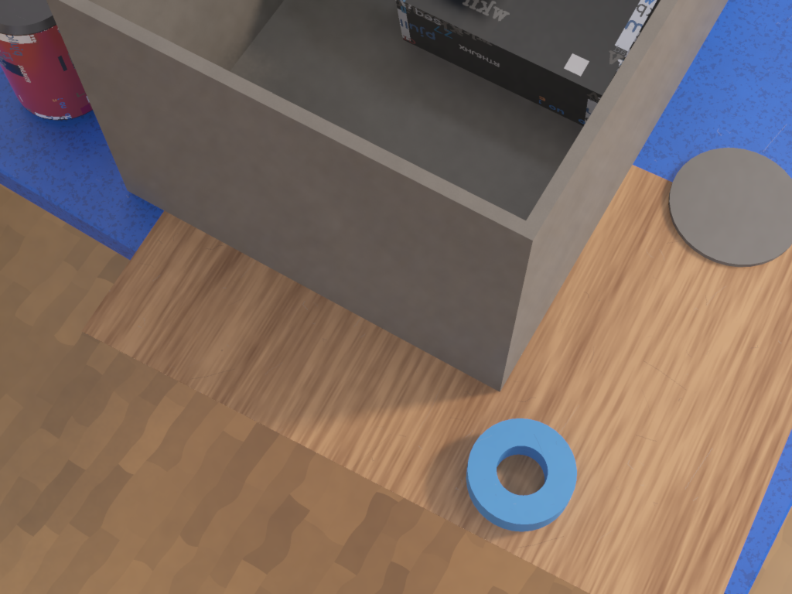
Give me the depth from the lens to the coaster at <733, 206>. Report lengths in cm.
84.2

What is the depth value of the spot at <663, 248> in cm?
83.4

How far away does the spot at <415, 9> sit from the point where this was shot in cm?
84.3

